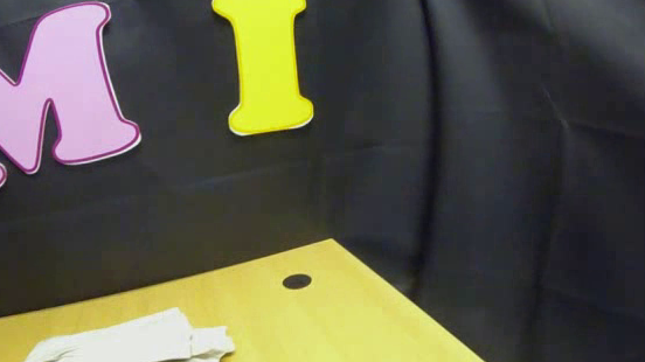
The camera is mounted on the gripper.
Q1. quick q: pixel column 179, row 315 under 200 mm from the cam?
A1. no

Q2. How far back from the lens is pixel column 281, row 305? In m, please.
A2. About 0.594 m from the camera.

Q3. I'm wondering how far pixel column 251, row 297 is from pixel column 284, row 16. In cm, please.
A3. My estimate is 58.7 cm.

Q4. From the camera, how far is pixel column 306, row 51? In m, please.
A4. The depth is 0.683 m.

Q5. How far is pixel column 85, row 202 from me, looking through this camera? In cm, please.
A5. Around 54.0 cm.

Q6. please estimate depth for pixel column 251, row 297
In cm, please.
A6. Depth: 62.5 cm.

